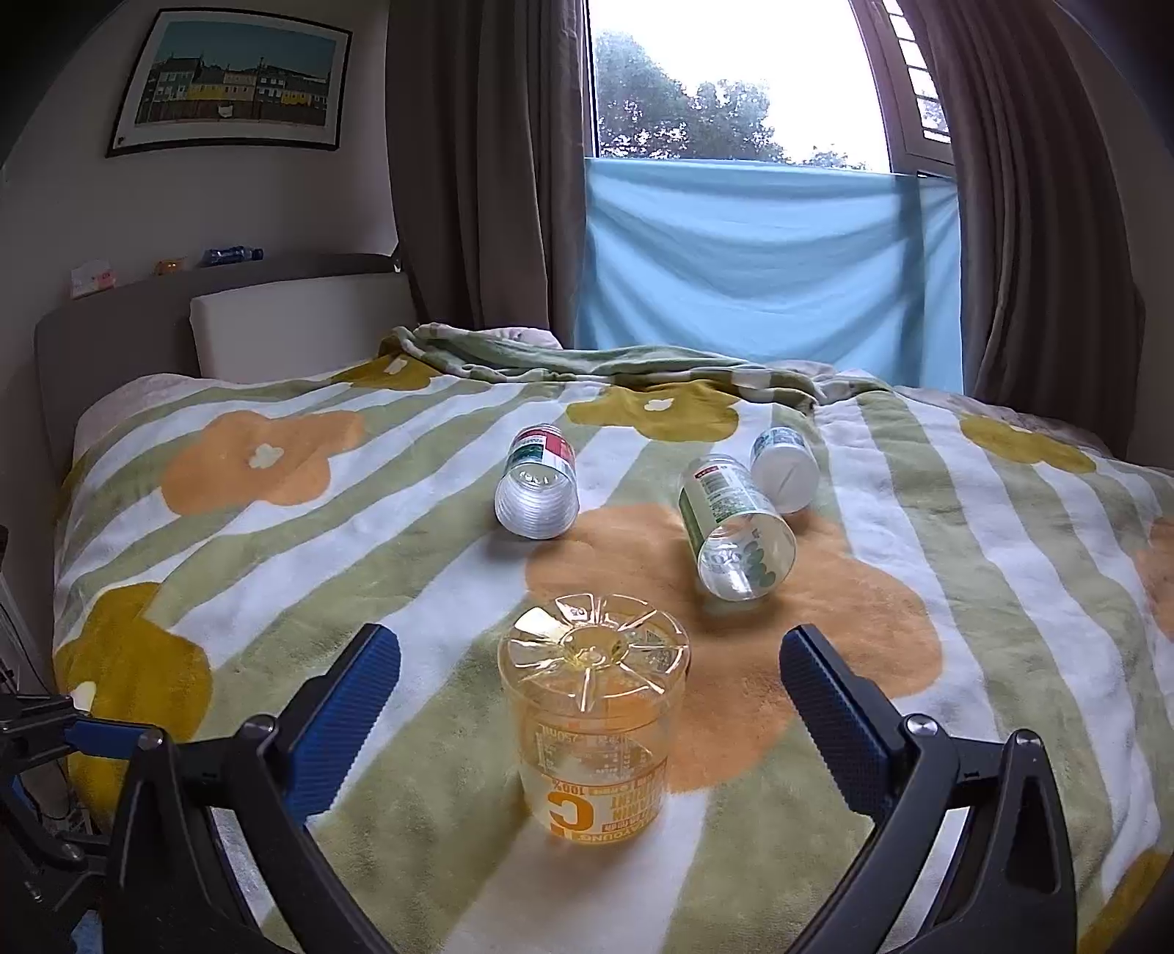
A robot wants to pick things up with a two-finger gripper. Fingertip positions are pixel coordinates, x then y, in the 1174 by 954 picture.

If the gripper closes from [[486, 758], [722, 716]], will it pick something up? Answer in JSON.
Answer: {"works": true}

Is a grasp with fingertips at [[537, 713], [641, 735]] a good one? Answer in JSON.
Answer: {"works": false, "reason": "too_narrow"}

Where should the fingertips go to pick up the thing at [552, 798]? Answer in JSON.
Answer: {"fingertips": [[479, 718], [717, 700]]}

